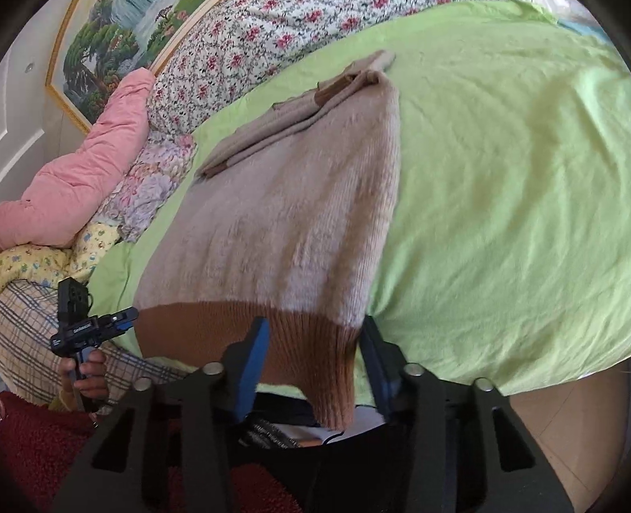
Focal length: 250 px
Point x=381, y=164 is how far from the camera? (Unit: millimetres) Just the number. 127
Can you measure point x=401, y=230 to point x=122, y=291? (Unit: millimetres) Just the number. 633
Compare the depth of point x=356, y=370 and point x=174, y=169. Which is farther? point x=174, y=169
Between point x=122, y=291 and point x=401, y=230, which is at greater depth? point x=122, y=291
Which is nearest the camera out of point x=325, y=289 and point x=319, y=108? point x=325, y=289
